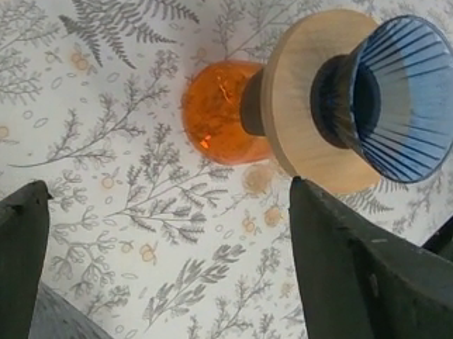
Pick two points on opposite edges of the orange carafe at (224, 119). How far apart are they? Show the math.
Real size ≈ 8.6 cm
Endpoints: (219, 62), (229, 165)
Size in the image = √((229 − 219)² + (165 − 62)²) = 103 px
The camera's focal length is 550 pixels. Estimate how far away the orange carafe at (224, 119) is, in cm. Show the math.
Depth = focal length × real size ÷ size in the image = 550 × 8.6 ÷ 103 = 45.9 cm
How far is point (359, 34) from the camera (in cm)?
36.1
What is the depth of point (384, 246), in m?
0.096
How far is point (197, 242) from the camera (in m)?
0.467
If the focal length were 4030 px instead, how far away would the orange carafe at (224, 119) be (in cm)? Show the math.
Depth = focal length × real size ÷ size in the image = 4030 × 8.6 ÷ 103 = 336.5 cm
